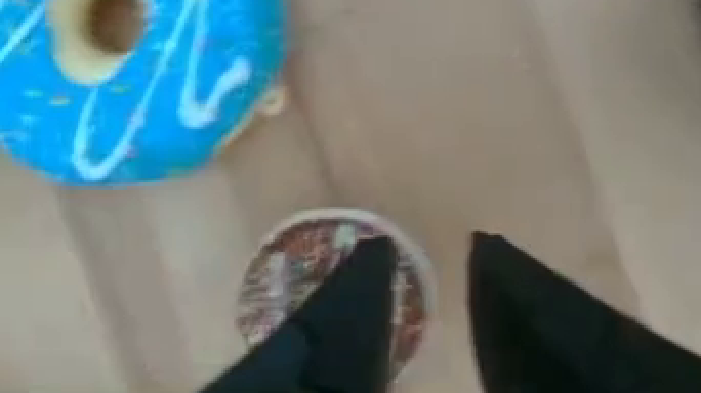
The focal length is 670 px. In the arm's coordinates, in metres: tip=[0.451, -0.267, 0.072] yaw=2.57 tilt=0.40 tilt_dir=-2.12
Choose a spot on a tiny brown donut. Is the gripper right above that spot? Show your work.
Tiny brown donut: pixel (285, 277)
Going straight down, the gripper lands at: (399, 214)
Error right in the image ≈ -0.032 m
Error up in the image ≈ -0.017 m
Image right, in the arm's axes = (cos(yaw), sin(yaw)) = (cos(2.57), sin(2.57)) = (-0.841, 0.541)
Image up, in the arm's axes = (-sin(yaw), cos(yaw)) = (-0.541, -0.841)
Move = error right × image right + error up × image up = -0.032 × (-0.841, 0.541) + (-0.017) × (-0.541, -0.841) = (0.036, -0.003) m
New position = tip + move = (0.451, -0.267) + (0.036, -0.003) = (0.487, -0.270) m
Distance to move = √(0.036² + (-0.003)²) = 0.036 m
Lined up (within 0.02 m)? 0.036 ≥ 0.02, so no
